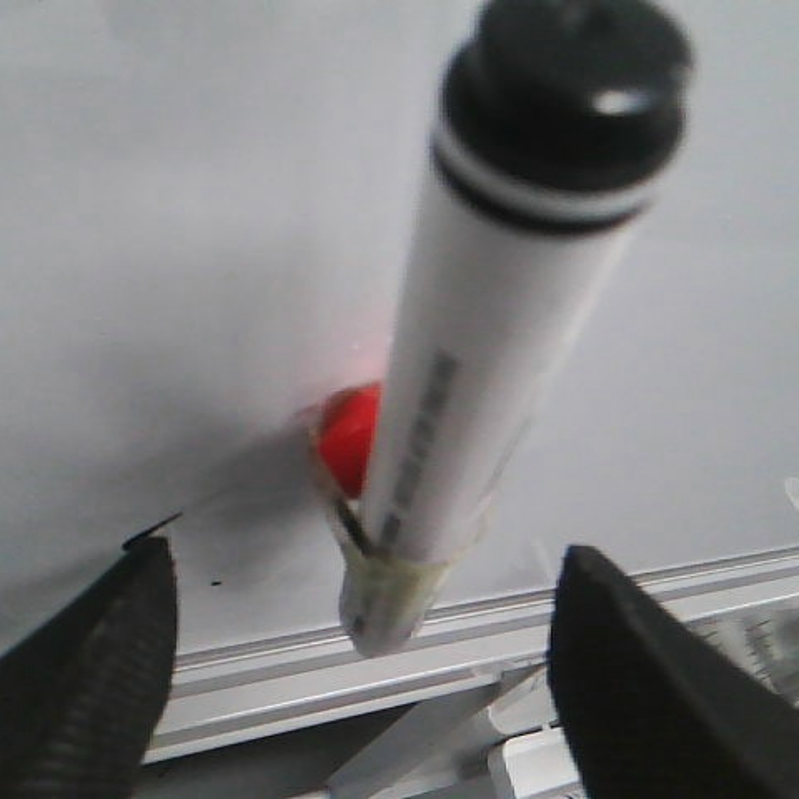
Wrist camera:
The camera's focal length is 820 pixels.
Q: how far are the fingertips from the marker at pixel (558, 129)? 3 in
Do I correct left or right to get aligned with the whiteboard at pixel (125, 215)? left
